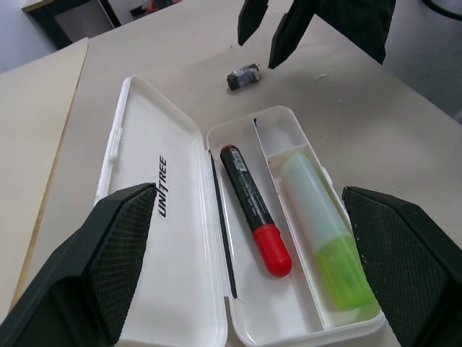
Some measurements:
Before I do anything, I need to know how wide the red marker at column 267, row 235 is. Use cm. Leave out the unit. 1.6
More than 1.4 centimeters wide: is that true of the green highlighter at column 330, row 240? Yep.
